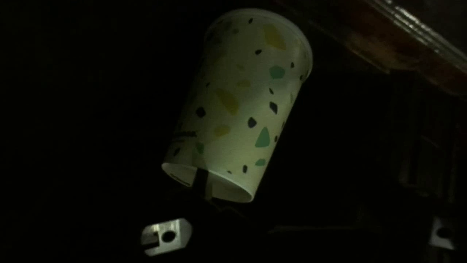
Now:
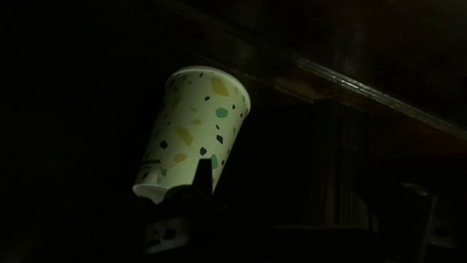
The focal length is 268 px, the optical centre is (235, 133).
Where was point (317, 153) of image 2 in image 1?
[386, 144]
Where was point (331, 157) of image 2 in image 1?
[405, 153]
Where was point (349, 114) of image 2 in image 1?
[435, 96]
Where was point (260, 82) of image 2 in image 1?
[327, 36]
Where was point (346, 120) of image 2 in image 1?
[430, 104]
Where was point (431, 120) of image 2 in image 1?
out of view
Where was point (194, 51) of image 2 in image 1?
out of view
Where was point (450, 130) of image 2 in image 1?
out of view
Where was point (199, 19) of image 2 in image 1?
out of view
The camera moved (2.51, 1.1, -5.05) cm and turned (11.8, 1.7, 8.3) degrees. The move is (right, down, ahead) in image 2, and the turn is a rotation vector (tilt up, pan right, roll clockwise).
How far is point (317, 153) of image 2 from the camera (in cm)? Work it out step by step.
Match in image 1: (386, 144)
Lens distortion: small
With the camera's turn undone = (386, 144) rotated by (-11.8, -1.7, -8.3) degrees = (383, 178)
Parallax in x = 383 − 317 = 66 px
Pixels from centre = 383 − 235 = 148 px
Depth = (focal length × move right − pixels from centre × move ahead) ÷ parallax = (268 × 2.51 − 148 × (-5.05)) ÷ 66 = (672.68 − (-747.4)) ÷ 66 = 1420.08 ÷ 66 = 21.5 cm
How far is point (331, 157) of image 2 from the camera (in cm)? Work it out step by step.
Match in image 1: (405, 153)
Lens distortion: small
With the camera's turn undone = (405, 153) rotated by (-11.8, -1.7, -8.3) degrees = (404, 184)
Parallax in x = 404 − 331 = 73 px
Pixels from centre = 404 − 235 = 169 px
Depth = (focal length × move right − pixels from centre × move ahead) ÷ parallax = (268 × 2.51 − 169 × (-5.05)) ÷ 73 = (672.68 − (-853.45)) ÷ 73 = 1526.13 ÷ 73 = 20.9 cm
